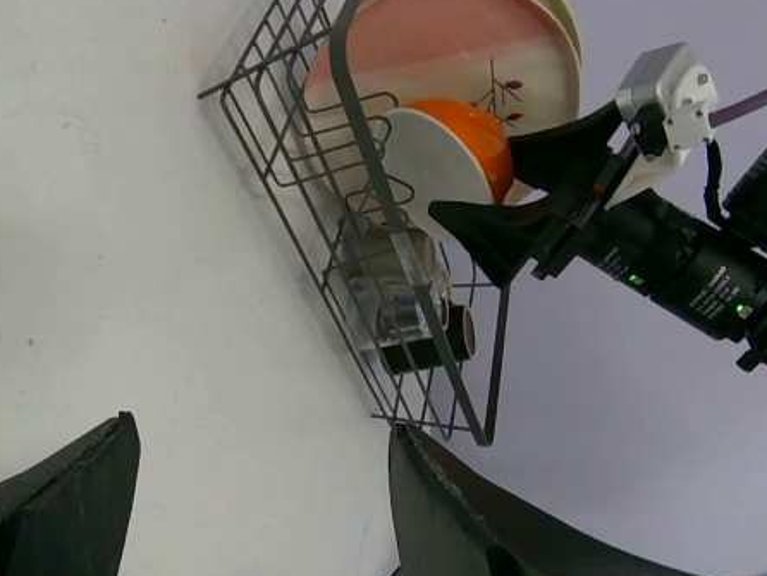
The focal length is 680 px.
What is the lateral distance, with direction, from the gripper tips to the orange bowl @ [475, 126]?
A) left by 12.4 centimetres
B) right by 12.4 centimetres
B) right by 12.4 centimetres
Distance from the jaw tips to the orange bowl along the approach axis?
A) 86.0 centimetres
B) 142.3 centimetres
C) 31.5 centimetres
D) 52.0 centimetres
C) 31.5 centimetres
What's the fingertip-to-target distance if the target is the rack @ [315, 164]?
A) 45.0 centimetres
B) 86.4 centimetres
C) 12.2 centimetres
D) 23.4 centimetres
A) 45.0 centimetres
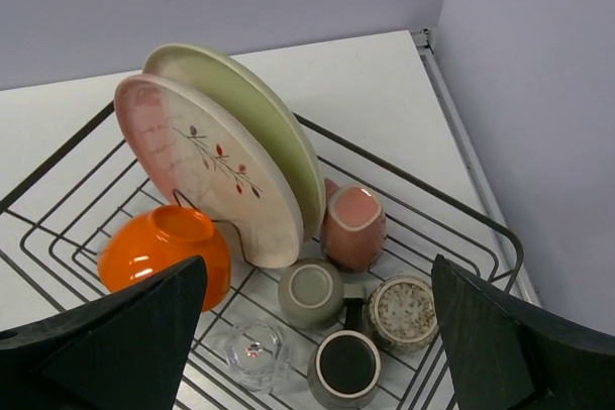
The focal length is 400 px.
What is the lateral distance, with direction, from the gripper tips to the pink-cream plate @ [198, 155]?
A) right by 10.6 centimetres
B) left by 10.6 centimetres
B) left by 10.6 centimetres
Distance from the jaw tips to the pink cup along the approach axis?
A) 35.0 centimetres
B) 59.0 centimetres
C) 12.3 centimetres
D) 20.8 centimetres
C) 12.3 centimetres
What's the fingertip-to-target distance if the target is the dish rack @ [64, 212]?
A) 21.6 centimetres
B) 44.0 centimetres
B) 44.0 centimetres
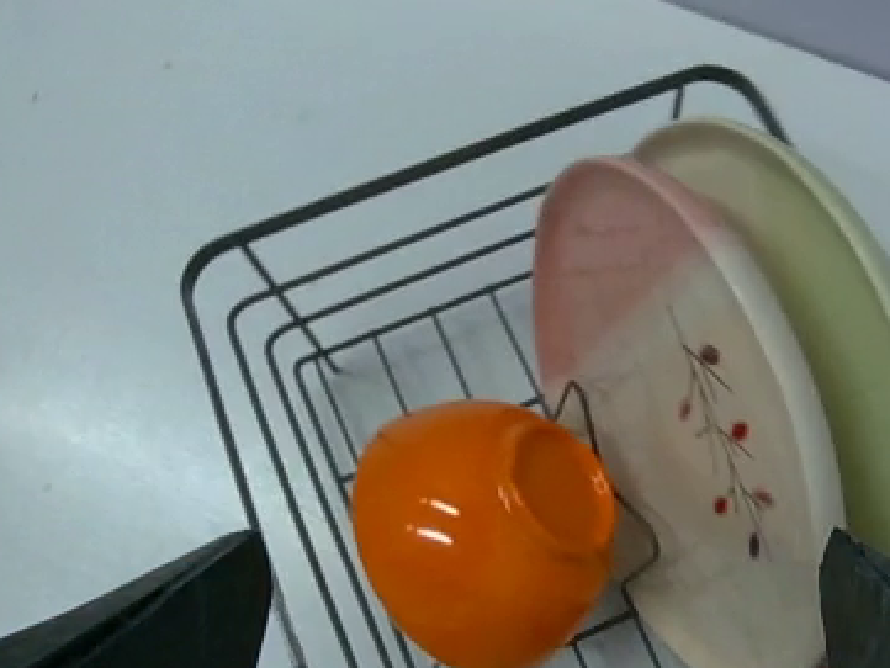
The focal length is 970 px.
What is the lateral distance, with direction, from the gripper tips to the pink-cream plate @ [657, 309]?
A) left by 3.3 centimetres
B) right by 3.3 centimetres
B) right by 3.3 centimetres
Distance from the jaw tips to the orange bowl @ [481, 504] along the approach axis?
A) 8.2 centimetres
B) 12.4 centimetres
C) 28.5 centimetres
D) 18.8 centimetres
B) 12.4 centimetres
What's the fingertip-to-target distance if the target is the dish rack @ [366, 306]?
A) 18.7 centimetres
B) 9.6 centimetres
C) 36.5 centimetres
C) 36.5 centimetres
